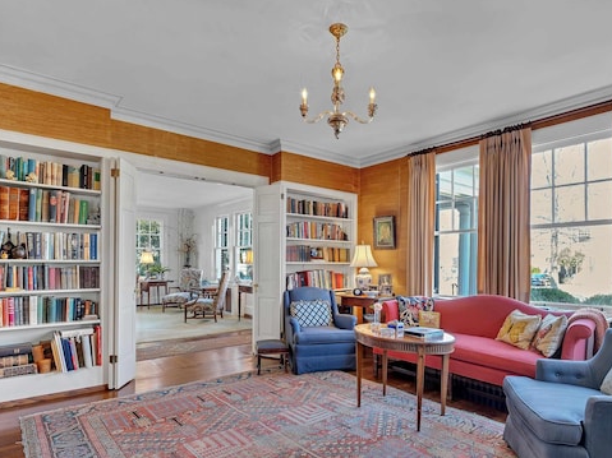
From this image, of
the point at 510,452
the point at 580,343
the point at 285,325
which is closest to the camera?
the point at 510,452

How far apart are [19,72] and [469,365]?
4.72 meters

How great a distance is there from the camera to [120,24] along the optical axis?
2876mm

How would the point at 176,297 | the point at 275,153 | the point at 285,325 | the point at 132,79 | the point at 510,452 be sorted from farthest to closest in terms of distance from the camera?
the point at 176,297
the point at 275,153
the point at 285,325
the point at 132,79
the point at 510,452

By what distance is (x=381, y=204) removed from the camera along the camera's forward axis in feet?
19.9

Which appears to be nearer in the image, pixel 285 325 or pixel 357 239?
pixel 285 325

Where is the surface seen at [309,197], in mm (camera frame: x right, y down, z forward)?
(66, -485, 6117)

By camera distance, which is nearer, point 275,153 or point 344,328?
point 344,328

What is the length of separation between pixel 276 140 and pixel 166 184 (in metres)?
3.31

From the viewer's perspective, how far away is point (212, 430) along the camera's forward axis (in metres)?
2.90

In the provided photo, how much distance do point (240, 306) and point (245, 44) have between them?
260 inches

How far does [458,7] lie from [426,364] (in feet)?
10.1

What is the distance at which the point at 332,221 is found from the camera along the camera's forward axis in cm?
624

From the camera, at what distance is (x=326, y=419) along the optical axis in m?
3.08

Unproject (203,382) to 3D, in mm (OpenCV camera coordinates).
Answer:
(-1046, 1579, 4054)

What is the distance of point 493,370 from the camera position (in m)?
3.29

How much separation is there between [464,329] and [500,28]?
115 inches

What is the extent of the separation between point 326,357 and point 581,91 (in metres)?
3.74

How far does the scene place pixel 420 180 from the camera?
17.7 feet

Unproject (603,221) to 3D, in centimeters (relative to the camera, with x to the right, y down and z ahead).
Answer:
(300, -7, 390)

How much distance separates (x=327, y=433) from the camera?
9.26ft

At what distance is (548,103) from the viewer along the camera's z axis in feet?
13.4

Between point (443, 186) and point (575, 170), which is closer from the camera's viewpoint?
point (575, 170)
